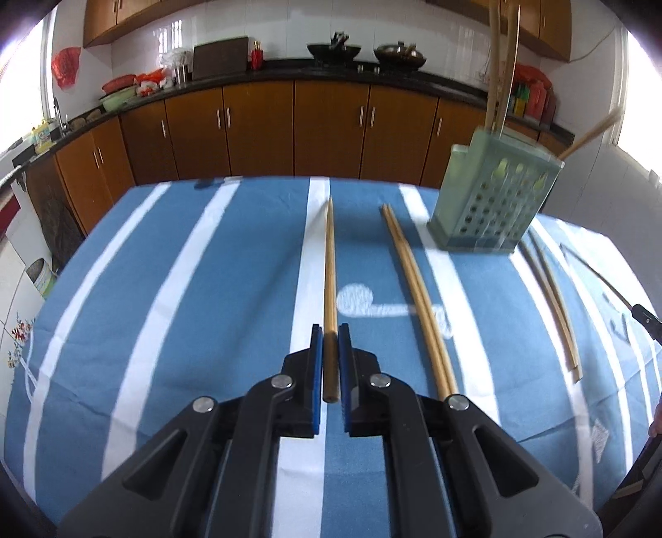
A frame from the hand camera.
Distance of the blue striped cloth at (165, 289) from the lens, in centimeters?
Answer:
20.0 cm or so.
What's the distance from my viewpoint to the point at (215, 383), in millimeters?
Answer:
I'd say 149 mm.
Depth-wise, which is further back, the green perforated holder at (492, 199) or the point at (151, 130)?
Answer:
The point at (151, 130) is more distant.
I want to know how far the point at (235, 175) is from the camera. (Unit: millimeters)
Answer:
1352 mm from the camera.
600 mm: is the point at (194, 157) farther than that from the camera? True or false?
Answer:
True.
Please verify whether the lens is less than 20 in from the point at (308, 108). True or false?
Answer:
False.
